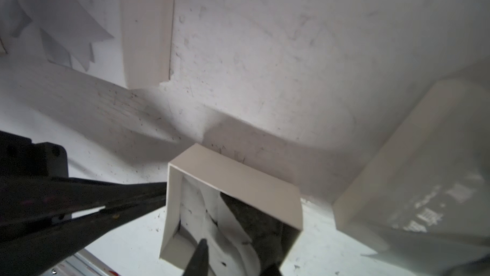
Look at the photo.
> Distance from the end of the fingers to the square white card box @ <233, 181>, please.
approx. 33 millimeters
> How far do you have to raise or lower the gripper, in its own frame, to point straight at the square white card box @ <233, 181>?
30 millimeters up
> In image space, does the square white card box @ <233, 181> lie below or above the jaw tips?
above
